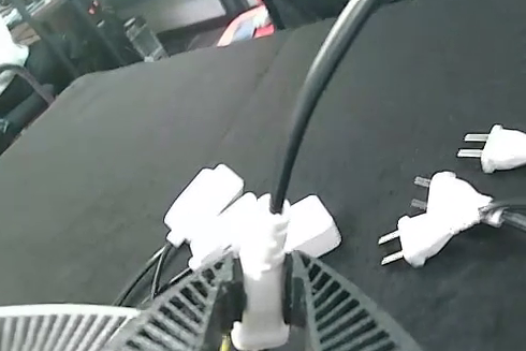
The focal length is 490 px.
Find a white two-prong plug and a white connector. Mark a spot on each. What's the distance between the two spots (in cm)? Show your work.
White two-prong plug: pixel (454, 205), depth: about 22.2 cm
White connector: pixel (509, 149), depth: about 25.2 cm
Difference in the image plane: about 4.7 cm
Depth difference = 25.2 - 22.2 = 3.0 cm
Distance = sqrt(difference in the image plane^2 + depth difference^2) = sqrt(4.7^2 + 3.0^2) = 5.6 cm
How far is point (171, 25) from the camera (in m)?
1.918
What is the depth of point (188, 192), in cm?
31.3
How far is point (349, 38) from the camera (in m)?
0.091
